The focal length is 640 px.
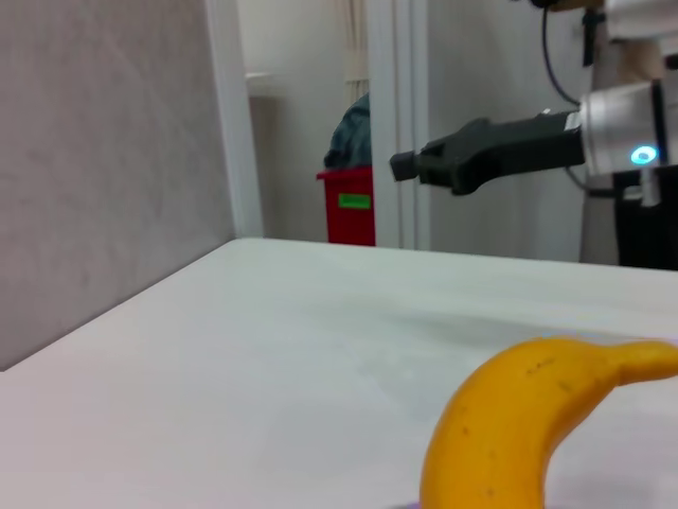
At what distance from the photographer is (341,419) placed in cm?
47.2

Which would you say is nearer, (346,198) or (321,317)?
(321,317)

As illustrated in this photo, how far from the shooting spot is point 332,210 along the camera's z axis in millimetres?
1768

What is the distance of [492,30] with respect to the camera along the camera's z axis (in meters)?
1.462

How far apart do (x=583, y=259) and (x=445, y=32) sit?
3.953ft

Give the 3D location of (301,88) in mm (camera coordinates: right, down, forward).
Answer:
(-89, -496, 1896)

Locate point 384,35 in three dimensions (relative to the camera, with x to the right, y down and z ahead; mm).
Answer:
(97, -412, 1203)

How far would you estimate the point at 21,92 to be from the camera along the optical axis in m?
0.582

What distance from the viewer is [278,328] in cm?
63.6

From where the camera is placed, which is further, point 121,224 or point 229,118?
point 229,118

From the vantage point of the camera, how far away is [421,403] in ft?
1.586

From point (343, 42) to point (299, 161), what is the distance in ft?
1.211

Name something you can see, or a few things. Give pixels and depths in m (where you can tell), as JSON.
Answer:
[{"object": "red bin", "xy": [350, 203], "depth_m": 1.713}, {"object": "banana", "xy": [519, 425]}]

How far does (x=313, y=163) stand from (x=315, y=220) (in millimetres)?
180

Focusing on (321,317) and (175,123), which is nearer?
(321,317)

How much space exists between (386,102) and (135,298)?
0.697 meters

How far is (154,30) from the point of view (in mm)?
761

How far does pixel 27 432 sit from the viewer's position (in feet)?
1.597
